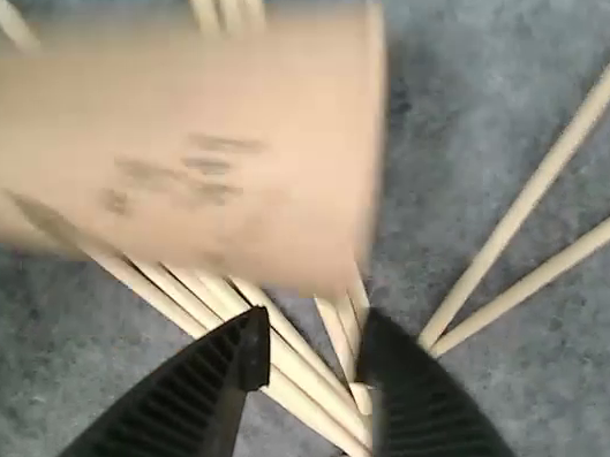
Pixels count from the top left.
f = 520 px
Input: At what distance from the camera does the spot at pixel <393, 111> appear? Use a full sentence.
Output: The estimated depth of the spot at pixel <393, 111> from the camera is 18.4 cm.
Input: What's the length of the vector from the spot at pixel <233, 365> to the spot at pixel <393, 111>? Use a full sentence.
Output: The spot at pixel <393, 111> lies at a distance from the spot at pixel <233, 365> of about 11.1 cm.
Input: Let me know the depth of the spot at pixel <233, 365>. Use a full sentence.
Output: The distance between the lens and the spot at pixel <233, 365> is 11.1 cm.
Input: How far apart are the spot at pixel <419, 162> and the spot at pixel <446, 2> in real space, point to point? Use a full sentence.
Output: As the crow flies, the spot at pixel <419, 162> to the spot at pixel <446, 2> is 5.3 cm.
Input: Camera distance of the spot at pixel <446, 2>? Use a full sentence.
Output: The depth of the spot at pixel <446, 2> is 17.8 cm.
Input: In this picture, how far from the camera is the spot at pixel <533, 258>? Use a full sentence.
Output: The range from the camera to the spot at pixel <533, 258> is 20.2 cm.
